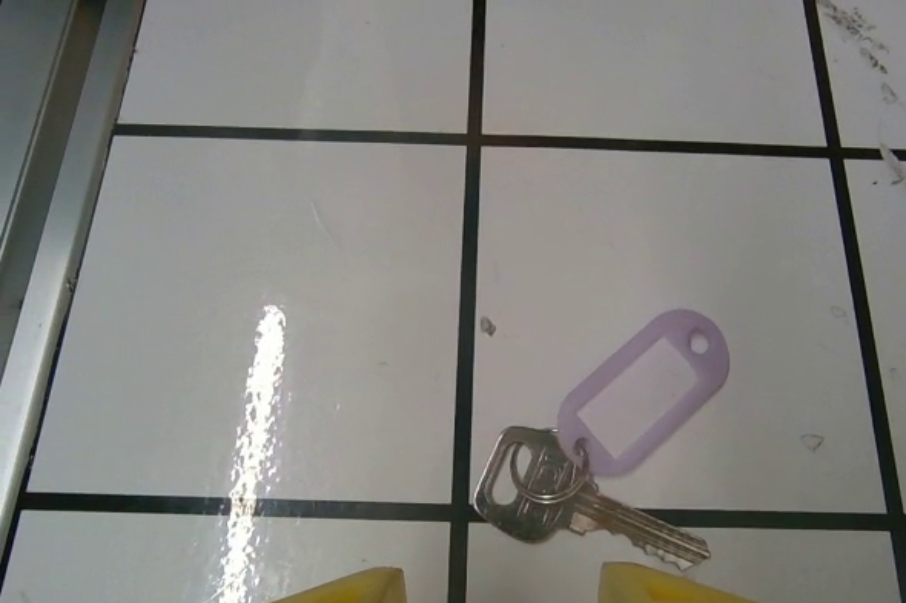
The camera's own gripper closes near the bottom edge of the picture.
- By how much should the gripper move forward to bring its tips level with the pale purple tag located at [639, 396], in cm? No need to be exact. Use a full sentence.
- Ignoring sideways offset, the pale purple tag located at [639, 396] is ahead of the fingertips along the approach axis by 6 cm.
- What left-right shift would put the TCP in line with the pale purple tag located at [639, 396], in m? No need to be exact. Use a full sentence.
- The sideways correction needed to align the end effector with the pale purple tag located at [639, 396] is 0.03 m right.
